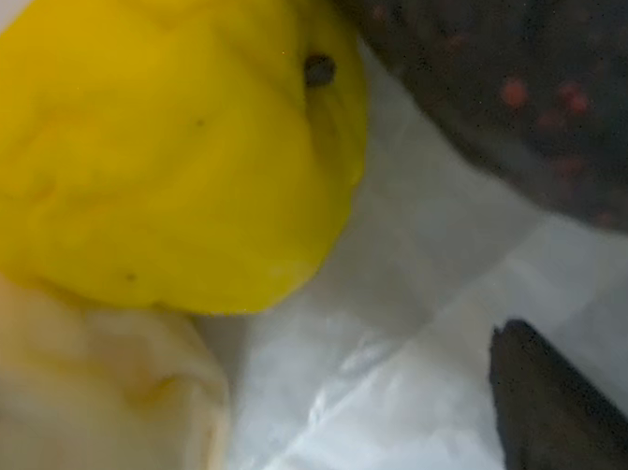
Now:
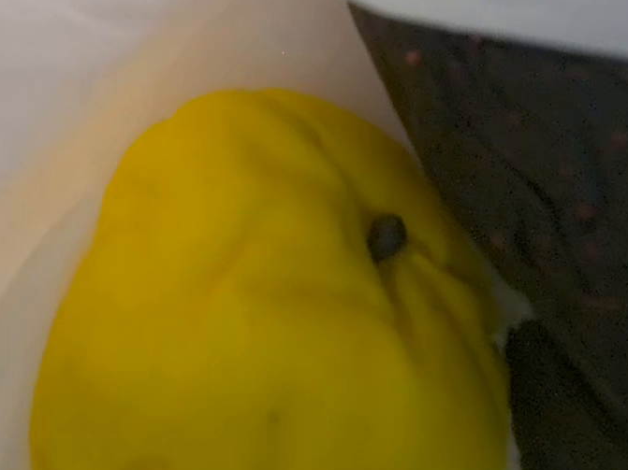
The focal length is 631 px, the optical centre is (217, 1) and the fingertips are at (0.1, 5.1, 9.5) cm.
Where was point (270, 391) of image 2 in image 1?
[200, 104]
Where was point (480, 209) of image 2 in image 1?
out of view
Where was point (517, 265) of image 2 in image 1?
[391, 30]
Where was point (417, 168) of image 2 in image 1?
out of view
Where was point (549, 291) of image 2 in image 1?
[415, 46]
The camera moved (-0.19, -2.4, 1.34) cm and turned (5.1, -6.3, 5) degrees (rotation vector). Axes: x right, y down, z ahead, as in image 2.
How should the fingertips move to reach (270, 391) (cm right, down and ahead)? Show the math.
Same point in image 1: (200, 104)
Lens distortion: small
Without the rotation = (200, 104) rotated by (-5.1, 6.3, -5) degrees = (282, 161)
Disparity in y = 161 − 391 = -230 px
Pixels from centre = 161 − 1 = 160 px
Depth = (focal length × move down − pixels from centre × move ahead) / disparity = (631 × (-2.4) − 160 × 1.34) / (-230) = (-1514.4 − 214.4) / (-230) = -1728.8 / (-230) = 7.5 cm
Right of the camera ≈ 0.6 cm
Down from the camera ≈ 4.3 cm
From the fingertips = (right, down, depth) − fingertips = (0.6, 4.3, 7.5) − (0.1, 5.1, 9.5) = (0.5, -0.8, -2.0) cm
Would closing now pinch that exact spot? maybe
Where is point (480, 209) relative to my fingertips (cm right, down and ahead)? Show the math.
Same point in image 1: out of view, so can't triangulate
Estimated depth ≈ 8.9 cm
Right of the camera = (x − centre x) × depth / focal length = (480 − 217) × 8.9 / 631 = 3.7 cm
Down from the camera = (y − centre y) × depth / focal length = (209 − 1) × 8.9 / 631 = 2.9 cm
From the fingertips = (right, down, depth) − fingertips = (3.7, 2.9, 8.9) − (0.1, 5.1, 9.5) = (3.6, -2.2, -0.6) cm
Would closing now pinch that exact spot? no
